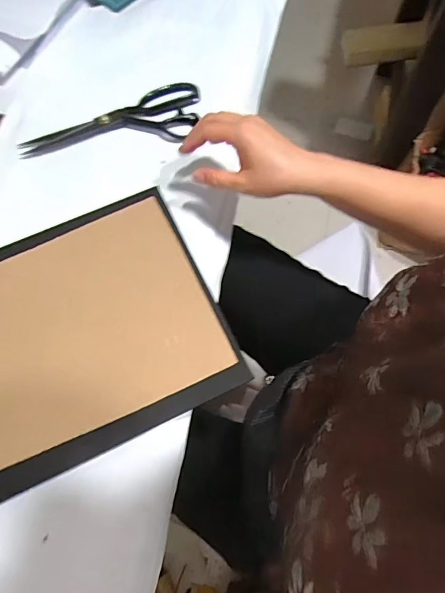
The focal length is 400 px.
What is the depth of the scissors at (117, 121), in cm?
53.2
